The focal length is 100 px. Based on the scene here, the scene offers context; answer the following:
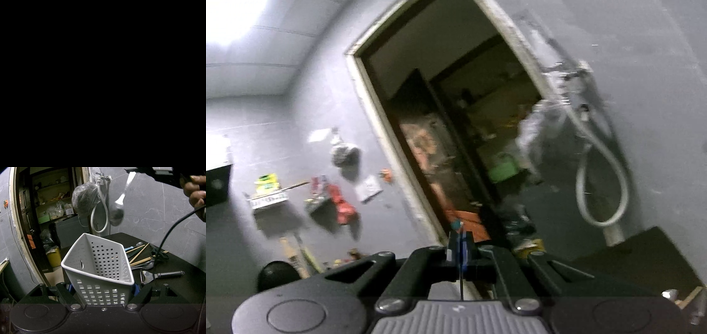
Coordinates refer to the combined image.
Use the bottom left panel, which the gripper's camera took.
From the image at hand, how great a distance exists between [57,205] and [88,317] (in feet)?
7.18

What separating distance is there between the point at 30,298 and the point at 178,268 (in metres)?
0.45

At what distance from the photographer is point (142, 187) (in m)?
0.42

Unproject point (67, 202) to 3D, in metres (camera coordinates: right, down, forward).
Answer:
(-0.765, -1.130, 1.703)

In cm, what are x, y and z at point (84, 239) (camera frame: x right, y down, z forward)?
(-4.0, -3.4, 19.4)

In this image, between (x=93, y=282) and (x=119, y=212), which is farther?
(x=119, y=212)

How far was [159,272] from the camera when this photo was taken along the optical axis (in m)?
0.32

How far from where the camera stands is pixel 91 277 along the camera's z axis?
0.10 meters

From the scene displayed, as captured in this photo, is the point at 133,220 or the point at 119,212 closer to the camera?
the point at 133,220

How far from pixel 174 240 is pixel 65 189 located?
2102 mm

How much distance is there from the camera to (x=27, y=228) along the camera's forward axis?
46.26 inches

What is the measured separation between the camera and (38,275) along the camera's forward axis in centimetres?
84.6

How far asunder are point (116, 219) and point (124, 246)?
365 millimetres

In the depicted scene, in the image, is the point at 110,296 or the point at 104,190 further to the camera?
the point at 104,190

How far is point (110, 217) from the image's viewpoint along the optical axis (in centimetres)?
85.0

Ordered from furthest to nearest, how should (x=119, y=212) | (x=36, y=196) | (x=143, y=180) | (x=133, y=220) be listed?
(x=36, y=196) → (x=119, y=212) → (x=133, y=220) → (x=143, y=180)

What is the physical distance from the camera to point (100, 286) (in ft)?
0.36

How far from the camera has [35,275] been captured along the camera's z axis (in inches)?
32.20

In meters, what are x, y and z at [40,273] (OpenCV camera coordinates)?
(-0.726, 0.202, 0.904)

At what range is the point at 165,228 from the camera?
40.5 centimetres

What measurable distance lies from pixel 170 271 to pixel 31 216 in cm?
181.9

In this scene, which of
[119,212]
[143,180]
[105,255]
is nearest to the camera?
[105,255]

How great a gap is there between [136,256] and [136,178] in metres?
0.47
